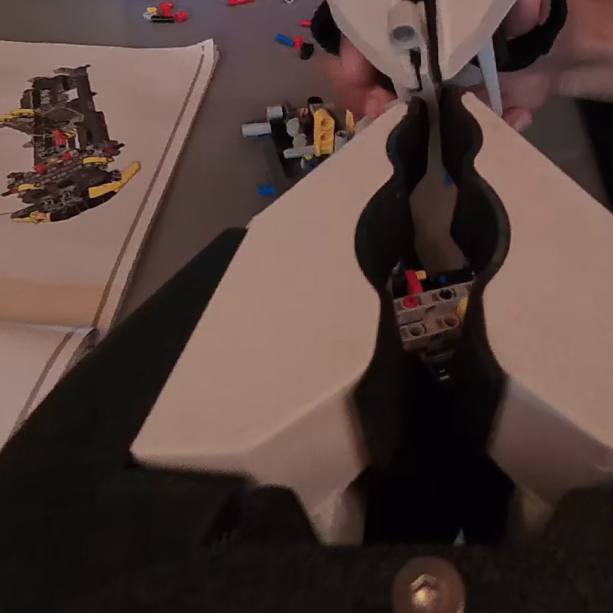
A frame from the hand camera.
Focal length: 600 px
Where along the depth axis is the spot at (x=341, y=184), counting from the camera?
Somewhere near 4.1 in.
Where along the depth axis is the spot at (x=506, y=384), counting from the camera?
Somewhere near 2.8 in.
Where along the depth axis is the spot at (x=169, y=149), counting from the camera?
Somewhere near 14.4 in.
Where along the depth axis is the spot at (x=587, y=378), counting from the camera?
Somewhere near 2.8 in.
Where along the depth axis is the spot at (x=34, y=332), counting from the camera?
Somewhere near 10.5 in.
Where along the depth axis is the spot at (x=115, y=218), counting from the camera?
Somewhere near 12.9 in.
